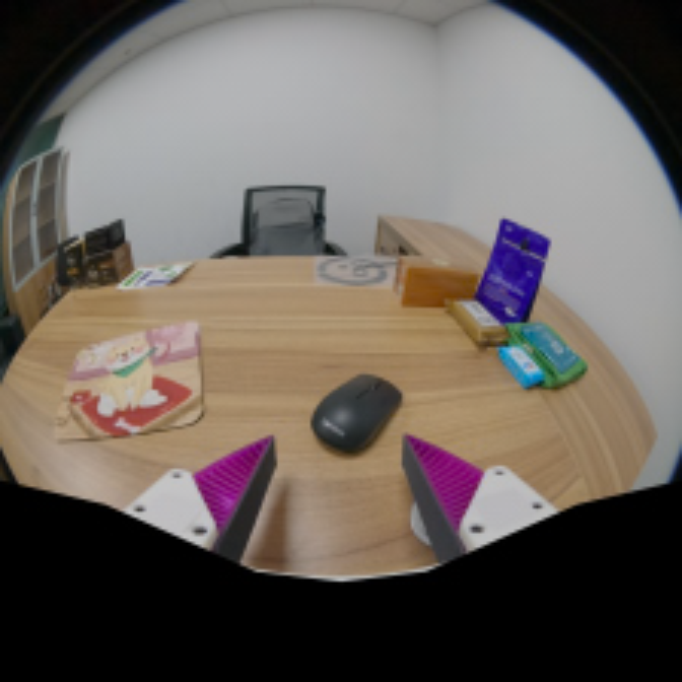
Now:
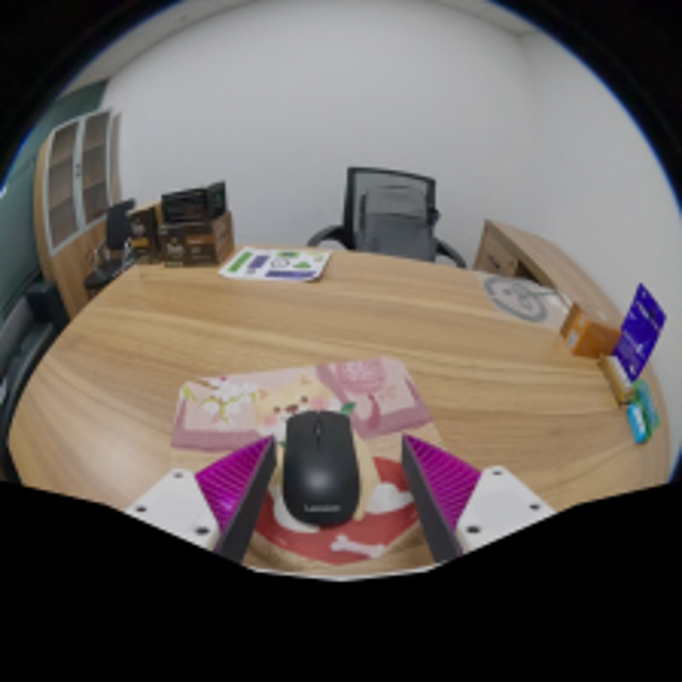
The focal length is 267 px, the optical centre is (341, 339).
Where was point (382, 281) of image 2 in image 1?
[221, 275]
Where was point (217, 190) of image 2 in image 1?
[116, 226]
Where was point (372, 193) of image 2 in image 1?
[263, 209]
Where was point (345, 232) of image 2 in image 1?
[242, 248]
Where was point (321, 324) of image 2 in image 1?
[162, 308]
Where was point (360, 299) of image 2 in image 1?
[196, 289]
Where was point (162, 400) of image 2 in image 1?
[70, 361]
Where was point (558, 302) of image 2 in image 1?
hidden
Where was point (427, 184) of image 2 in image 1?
[317, 192]
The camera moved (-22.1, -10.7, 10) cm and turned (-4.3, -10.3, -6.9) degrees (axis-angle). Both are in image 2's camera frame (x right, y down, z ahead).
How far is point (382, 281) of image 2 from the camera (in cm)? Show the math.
Match in image 1: (221, 275)
Lens distortion: too large to triangulate
Depth ≈ 46.8 cm
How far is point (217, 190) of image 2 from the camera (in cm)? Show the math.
Match in image 1: (116, 226)
Lens distortion: too large to triangulate
Depth ≈ 41.7 cm
